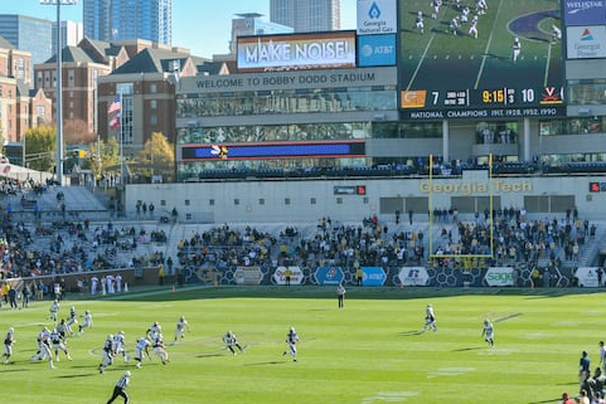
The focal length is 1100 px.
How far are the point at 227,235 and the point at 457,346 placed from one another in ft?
132

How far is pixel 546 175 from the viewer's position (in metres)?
78.8

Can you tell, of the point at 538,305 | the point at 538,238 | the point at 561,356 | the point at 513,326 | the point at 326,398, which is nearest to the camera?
the point at 326,398

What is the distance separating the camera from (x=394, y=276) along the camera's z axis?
70289 millimetres

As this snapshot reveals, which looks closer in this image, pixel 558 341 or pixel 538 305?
pixel 558 341

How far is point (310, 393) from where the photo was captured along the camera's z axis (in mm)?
32241

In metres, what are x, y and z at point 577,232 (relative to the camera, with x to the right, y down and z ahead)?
(18.10, 1.99, 72.77)

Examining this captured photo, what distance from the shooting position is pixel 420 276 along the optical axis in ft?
229

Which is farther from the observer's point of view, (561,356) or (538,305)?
(538,305)

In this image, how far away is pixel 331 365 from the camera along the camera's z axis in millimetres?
37180

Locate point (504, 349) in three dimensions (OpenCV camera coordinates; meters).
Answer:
(7.32, 5.35, 40.07)

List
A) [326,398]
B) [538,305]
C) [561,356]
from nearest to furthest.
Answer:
[326,398] → [561,356] → [538,305]

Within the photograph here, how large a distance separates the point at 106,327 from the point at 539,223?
34996 millimetres

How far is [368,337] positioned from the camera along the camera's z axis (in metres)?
44.1

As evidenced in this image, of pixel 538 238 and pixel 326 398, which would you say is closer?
pixel 326 398

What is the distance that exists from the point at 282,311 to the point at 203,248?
23.6 meters

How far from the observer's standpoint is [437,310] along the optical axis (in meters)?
54.1

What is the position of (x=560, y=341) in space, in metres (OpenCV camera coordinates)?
(9.70, 5.28, 41.67)

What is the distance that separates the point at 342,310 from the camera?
5500 centimetres

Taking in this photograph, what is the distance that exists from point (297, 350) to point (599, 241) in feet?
121

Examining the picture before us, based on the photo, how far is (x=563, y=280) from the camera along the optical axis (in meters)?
66.8

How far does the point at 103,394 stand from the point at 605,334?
20.9m

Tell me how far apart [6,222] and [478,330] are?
42.5m
